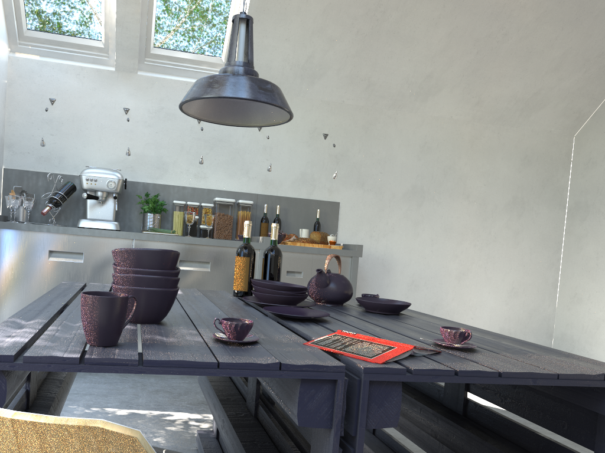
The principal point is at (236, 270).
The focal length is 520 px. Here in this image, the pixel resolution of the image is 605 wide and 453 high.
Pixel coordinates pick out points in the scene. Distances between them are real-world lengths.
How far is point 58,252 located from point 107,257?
0.35 m

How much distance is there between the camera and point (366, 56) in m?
4.30

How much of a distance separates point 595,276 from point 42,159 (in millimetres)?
5019

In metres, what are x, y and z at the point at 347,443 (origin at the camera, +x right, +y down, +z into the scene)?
(0.24, 0.39, 1.16)

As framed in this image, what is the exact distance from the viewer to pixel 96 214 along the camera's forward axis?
13.3ft

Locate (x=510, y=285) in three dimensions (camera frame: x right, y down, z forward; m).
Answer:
(2.67, 0.15, 5.09)

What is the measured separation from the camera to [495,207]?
197 inches

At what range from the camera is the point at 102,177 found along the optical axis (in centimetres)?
389

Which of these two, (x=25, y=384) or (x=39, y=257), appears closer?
(x=25, y=384)

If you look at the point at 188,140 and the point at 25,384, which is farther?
the point at 188,140

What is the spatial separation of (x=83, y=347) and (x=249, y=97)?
1053mm

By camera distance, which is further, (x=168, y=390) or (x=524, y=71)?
(x=524, y=71)

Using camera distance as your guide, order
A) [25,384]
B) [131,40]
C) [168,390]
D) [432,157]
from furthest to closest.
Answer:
[432,157], [131,40], [168,390], [25,384]

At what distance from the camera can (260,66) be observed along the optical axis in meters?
4.30

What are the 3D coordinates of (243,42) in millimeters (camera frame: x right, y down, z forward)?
(28, -846, 1915)

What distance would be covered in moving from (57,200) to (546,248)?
4.61m

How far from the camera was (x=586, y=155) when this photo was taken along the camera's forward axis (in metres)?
4.97

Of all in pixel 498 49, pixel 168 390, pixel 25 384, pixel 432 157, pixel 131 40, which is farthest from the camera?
pixel 432 157

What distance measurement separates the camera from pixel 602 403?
1289 mm

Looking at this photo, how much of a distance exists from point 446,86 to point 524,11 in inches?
30.3

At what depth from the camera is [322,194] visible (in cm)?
465

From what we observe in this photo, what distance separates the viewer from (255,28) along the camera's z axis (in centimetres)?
405

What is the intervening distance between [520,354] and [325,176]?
3.38 metres
